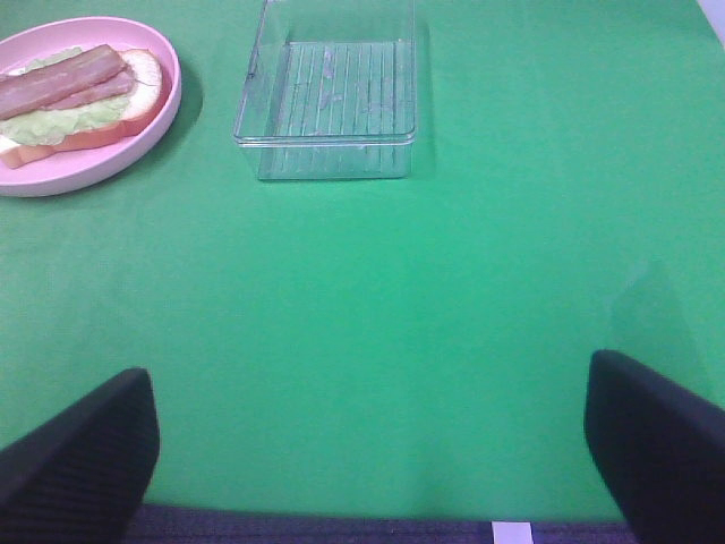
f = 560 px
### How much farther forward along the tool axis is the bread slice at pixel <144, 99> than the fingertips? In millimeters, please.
387 millimeters

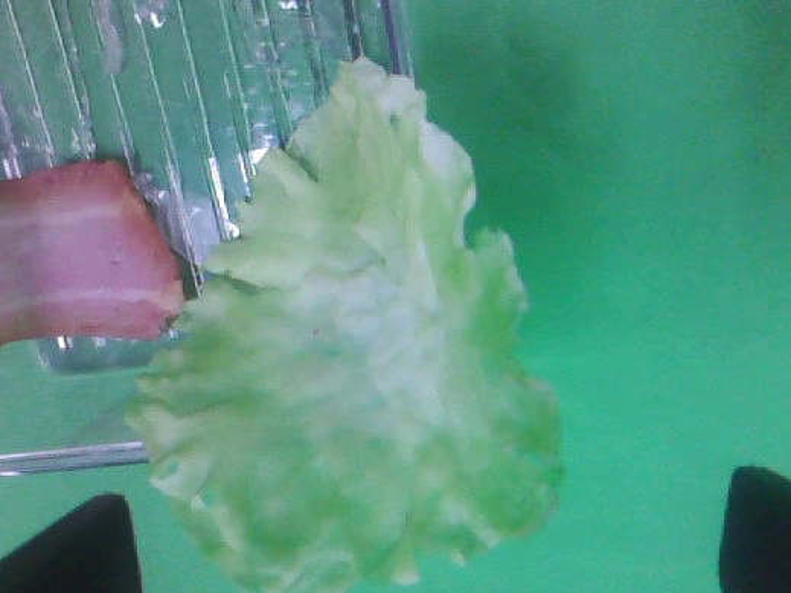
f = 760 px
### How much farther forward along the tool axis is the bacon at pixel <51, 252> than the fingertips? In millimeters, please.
103 millimeters

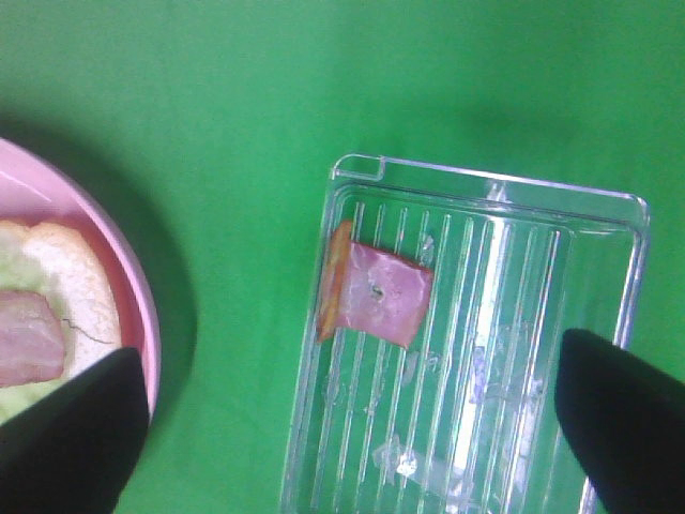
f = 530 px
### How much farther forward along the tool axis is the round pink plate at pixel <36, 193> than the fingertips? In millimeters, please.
137 millimeters

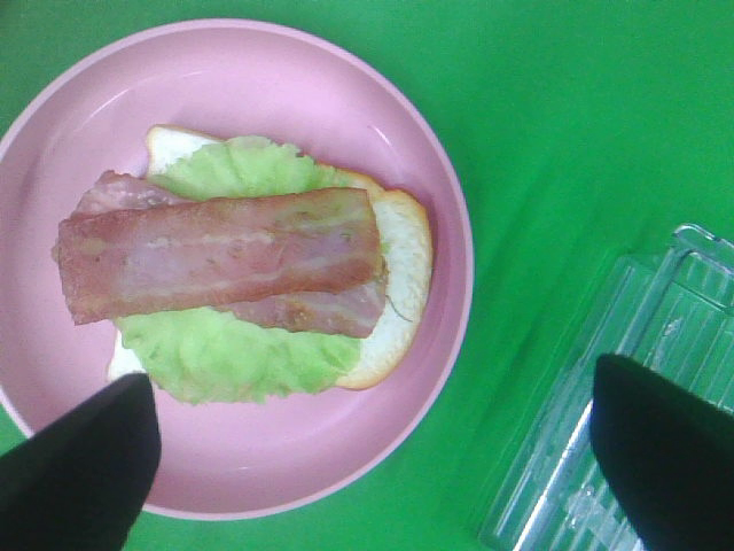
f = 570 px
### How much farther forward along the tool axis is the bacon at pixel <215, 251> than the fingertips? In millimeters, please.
119 millimeters

